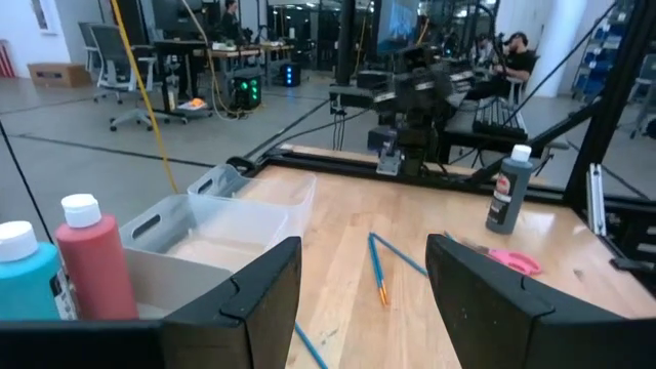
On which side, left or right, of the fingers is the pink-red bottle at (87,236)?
From what I can see, left.
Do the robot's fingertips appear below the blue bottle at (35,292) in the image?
Nope.
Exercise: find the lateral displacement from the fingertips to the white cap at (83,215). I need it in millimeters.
Estimate: 244 mm left.
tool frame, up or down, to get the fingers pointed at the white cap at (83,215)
Shift down.
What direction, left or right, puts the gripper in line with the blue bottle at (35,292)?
The answer is left.
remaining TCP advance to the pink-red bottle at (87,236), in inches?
Close to 7 in.
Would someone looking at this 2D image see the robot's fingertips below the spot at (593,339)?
Nope.
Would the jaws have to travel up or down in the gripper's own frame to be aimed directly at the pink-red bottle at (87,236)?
Move down.
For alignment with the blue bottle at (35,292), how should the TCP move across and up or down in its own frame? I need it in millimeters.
Shift 255 mm left and 119 mm down.
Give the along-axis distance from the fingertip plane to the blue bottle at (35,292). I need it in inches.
Around 5 in forward.
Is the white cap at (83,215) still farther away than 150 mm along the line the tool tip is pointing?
Yep
